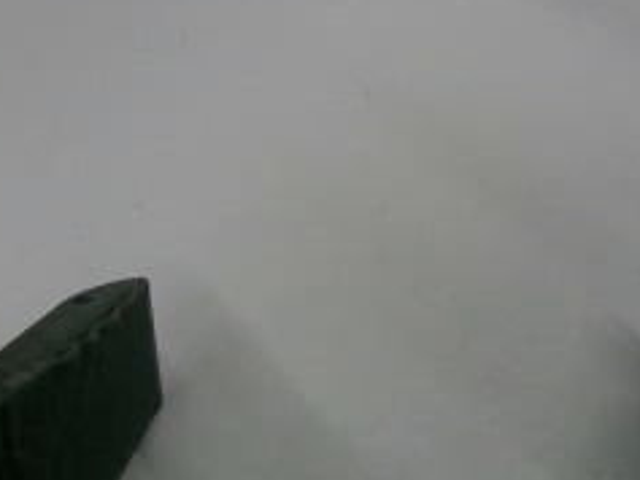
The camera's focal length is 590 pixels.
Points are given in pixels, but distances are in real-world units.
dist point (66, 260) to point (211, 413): 4 cm
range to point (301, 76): 14 cm
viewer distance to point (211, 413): 10 cm
